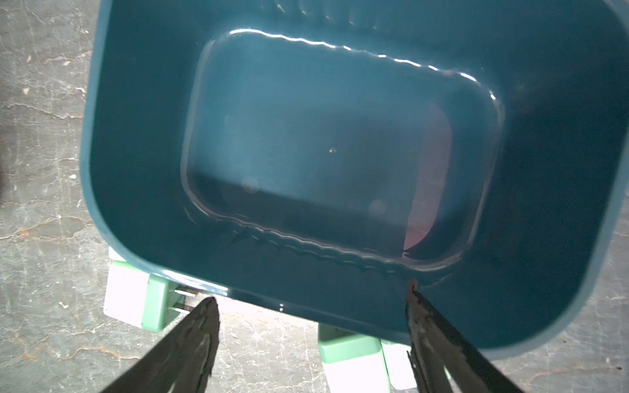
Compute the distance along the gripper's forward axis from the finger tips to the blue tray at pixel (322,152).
3.9 in

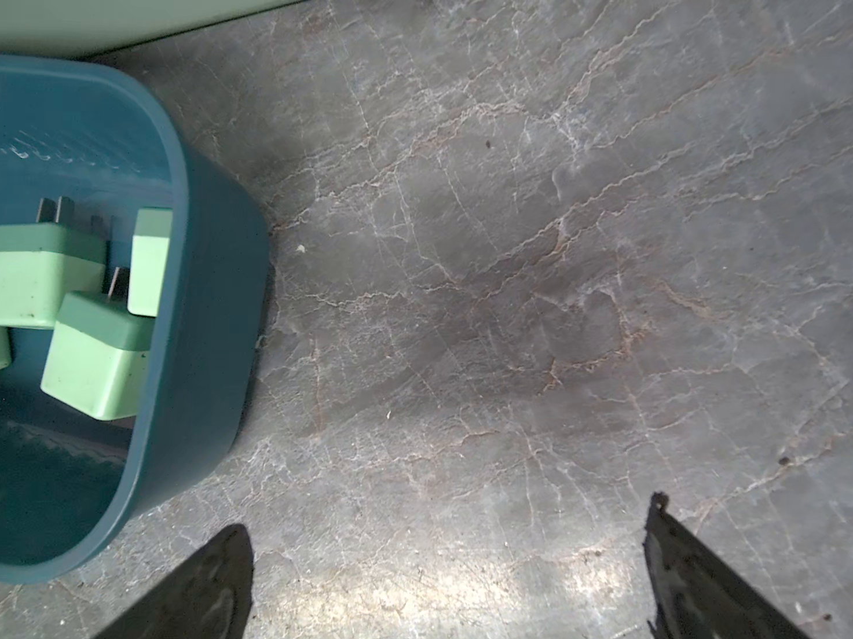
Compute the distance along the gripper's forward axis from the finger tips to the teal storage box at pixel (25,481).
2.7 in

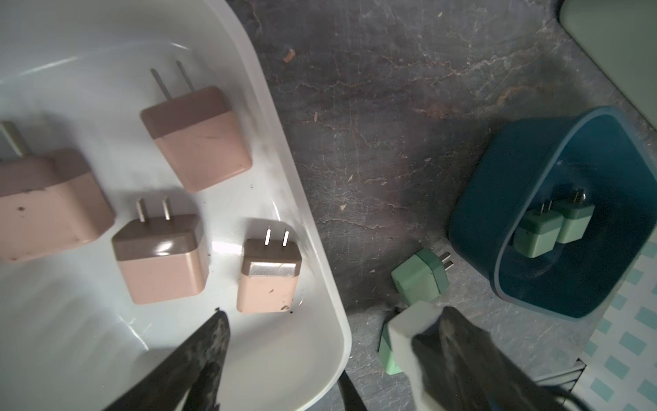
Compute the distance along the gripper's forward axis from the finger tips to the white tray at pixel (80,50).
3.0 in

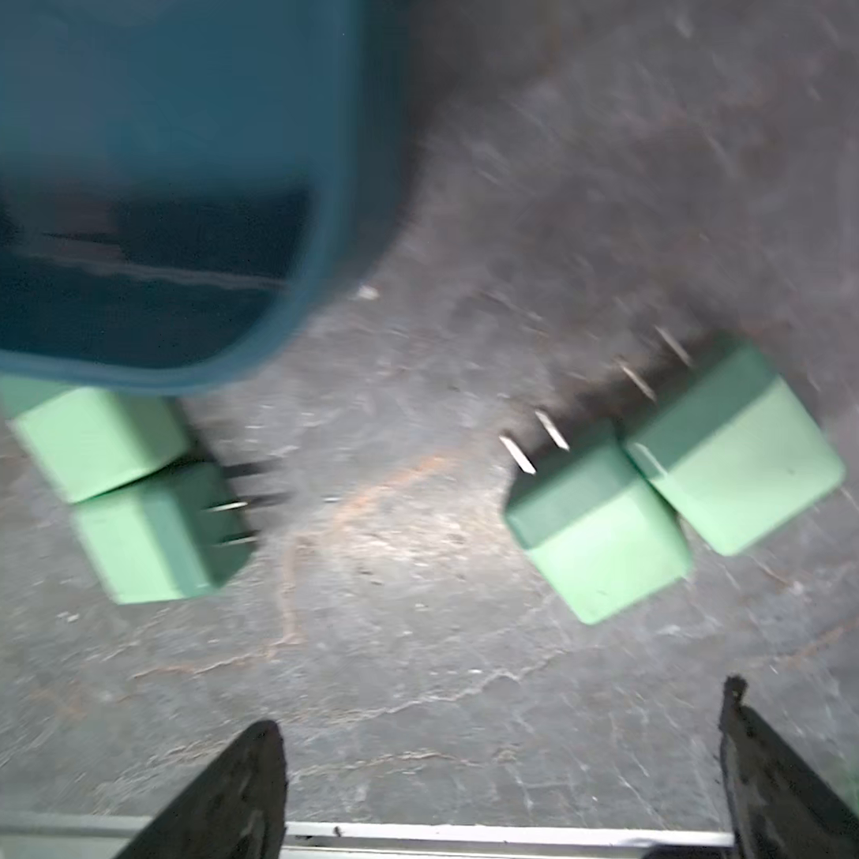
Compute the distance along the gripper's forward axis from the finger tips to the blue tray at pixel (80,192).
5.2 in

